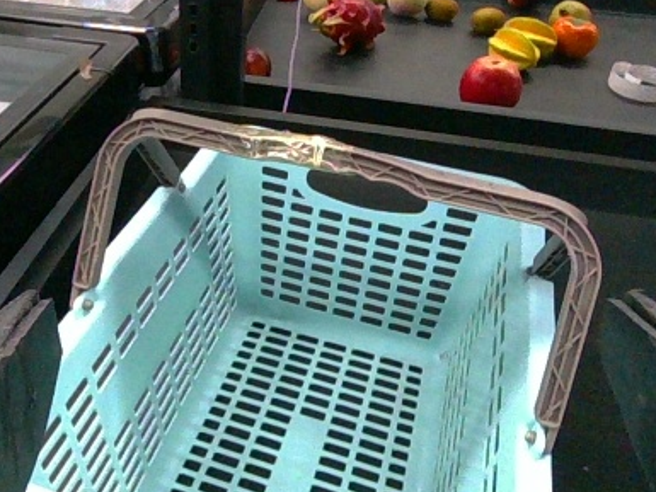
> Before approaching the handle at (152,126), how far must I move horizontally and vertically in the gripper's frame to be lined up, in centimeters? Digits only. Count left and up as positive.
[7.6, -11.4]
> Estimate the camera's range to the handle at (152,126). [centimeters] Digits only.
42.2
